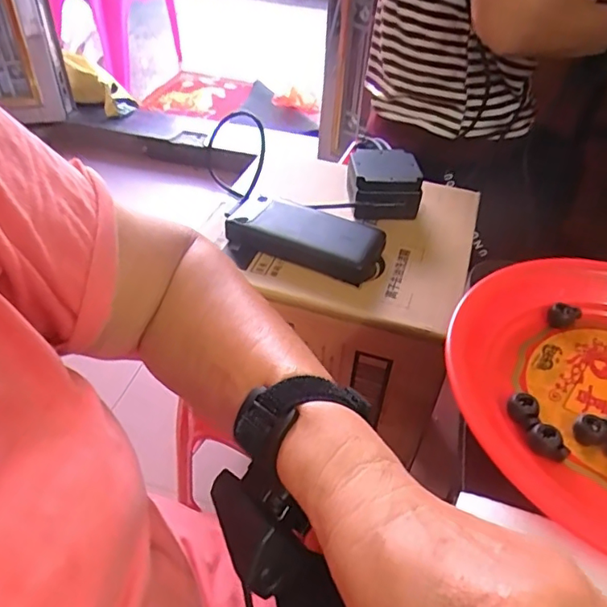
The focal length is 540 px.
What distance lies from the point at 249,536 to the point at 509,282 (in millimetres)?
252

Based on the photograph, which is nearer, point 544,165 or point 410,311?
point 410,311

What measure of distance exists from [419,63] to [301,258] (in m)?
0.39

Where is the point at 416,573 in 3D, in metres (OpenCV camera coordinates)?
(0.039, 0.092, 0.185)

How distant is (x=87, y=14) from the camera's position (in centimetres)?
238.6

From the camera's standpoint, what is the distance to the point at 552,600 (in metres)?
0.17

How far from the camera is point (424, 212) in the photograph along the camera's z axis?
0.62 meters

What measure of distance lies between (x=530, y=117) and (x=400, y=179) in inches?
17.09

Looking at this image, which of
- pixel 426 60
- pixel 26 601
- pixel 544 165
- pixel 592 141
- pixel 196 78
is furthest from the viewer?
pixel 196 78

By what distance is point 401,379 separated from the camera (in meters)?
0.53

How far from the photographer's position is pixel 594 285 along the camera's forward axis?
39.9 centimetres

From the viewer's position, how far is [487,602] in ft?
0.55

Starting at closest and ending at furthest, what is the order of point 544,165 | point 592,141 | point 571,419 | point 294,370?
point 294,370 → point 571,419 → point 592,141 → point 544,165

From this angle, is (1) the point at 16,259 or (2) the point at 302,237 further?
(2) the point at 302,237

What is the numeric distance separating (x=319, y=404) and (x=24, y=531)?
129mm

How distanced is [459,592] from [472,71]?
72.8cm

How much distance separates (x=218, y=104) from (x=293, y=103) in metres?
0.38

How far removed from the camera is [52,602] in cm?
19.5

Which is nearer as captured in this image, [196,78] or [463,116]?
[463,116]

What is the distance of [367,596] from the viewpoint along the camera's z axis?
191 mm

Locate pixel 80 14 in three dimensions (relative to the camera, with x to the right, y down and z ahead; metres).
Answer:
(-0.983, -1.269, 2.386)

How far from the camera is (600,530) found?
0.26 metres

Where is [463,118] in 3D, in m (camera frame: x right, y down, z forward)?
(0.231, -0.267, 0.784)
